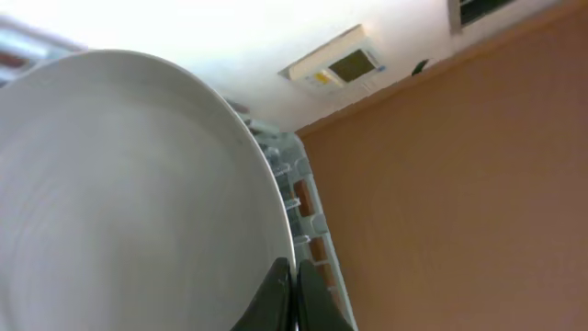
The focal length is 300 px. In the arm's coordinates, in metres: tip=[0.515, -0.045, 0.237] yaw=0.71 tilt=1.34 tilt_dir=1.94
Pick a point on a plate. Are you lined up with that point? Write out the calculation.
Plate: at (120, 202)
Spot straight below the gripper: (123, 318)
Error right in the picture ≈ -0.027 m
Error up in the picture ≈ 0.044 m
Picture right, in the arm's axes = (cos(yaw), sin(yaw)) = (cos(0.71), sin(0.71)) = (0.758, 0.652)
Picture up, in the arm's axes = (-sin(yaw), cos(yaw)) = (-0.652, 0.758)
Move = error right × picture right + error up × picture up = -0.027 × (0.758, 0.652) + 0.044 × (-0.652, 0.758) = (-0.049, 0.016) m
Goal = tip + move = (0.515, -0.045) + (-0.049, 0.016) = (0.466, -0.029) m
Length of the move = √((-0.049)² + 0.016²) = 0.052 m
Lined up (within 0.02 m)? 0.052 ≥ 0.02, so no
